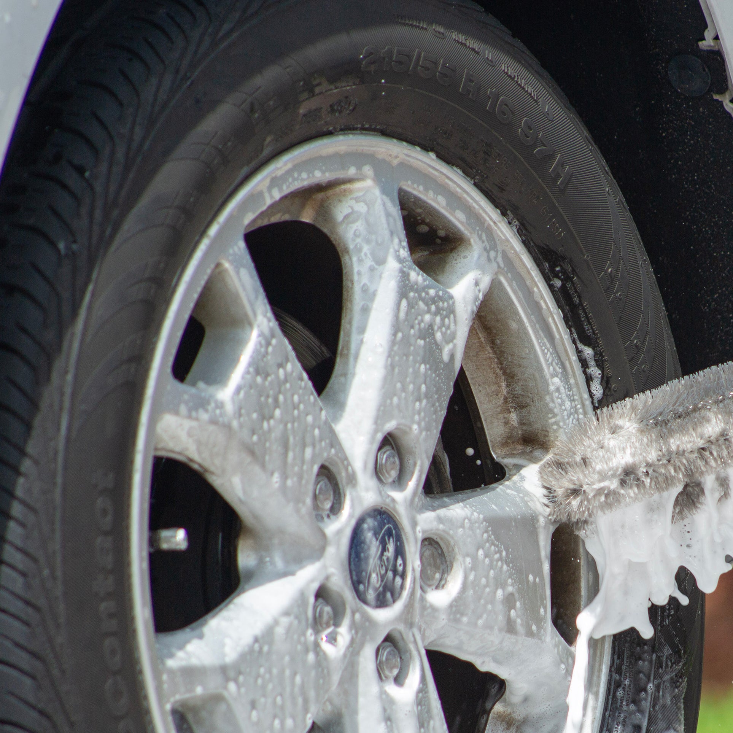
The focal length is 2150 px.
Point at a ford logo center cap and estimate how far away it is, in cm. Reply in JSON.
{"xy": [378, 559], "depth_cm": 108.7}
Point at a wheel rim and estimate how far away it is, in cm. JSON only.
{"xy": [361, 557], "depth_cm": 107.6}
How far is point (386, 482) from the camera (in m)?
1.110
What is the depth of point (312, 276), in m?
1.165
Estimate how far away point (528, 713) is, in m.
1.239
